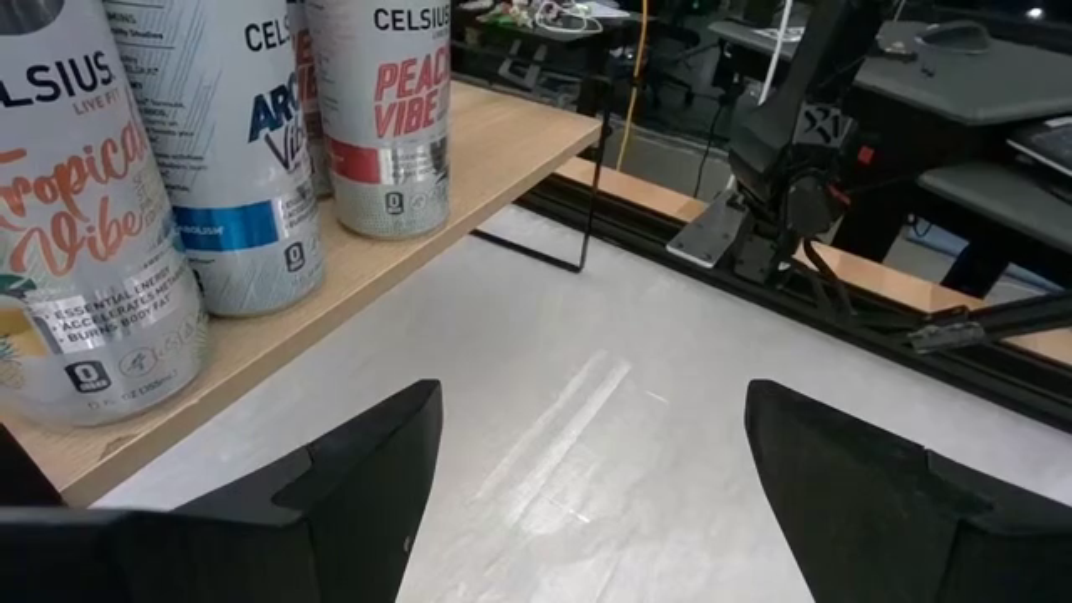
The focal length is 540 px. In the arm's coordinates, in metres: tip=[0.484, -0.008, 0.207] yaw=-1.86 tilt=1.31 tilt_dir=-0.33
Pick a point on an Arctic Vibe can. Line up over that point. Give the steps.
Arctic Vibe can: pixel (206, 49)
Spot straight below the gripper: below the image
Gap right in the image: about -0.110 m
Gap up in the image: about 0.086 m
Image right, in the arm's axes = (cos(yaw), sin(yaw)) = (cos(-1.86), sin(-1.86)) = (-0.285, -0.958)
Image up, in the arm's axes = (-sin(yaw), cos(yaw)) = (0.958, -0.285)
Move = gap right * image right + gap up * image up = -0.110 * (-0.285, -0.958) + 0.086 * (0.958, -0.285) = (0.114, 0.081) m
Target = tip + move = (0.484, -0.008) + (0.114, 0.081) = (0.598, 0.073) m
Distance to move = sqrt(0.114^2 + 0.081^2) = 0.140 m
Lined up to begin with (within 0.02 m)? 0.140 >= 0.02, so no
